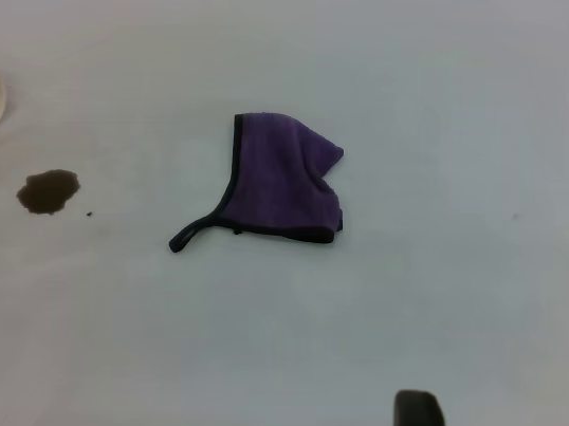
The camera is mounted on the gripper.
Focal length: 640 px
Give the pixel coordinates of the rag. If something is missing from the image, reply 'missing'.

<285, 186>

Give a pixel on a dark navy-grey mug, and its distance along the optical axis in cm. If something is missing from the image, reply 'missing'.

missing

